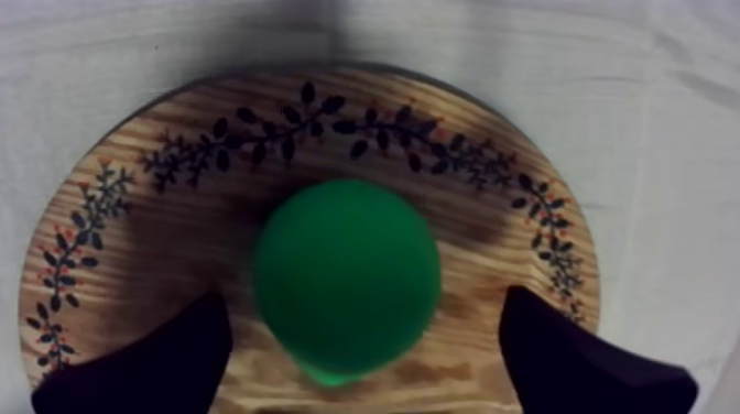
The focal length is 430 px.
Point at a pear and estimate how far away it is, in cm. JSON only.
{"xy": [347, 275], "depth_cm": 12.3}
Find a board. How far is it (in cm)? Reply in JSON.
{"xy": [143, 220], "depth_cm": 14.4}
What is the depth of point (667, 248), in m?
0.220
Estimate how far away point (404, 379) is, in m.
0.201
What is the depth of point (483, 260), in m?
0.186
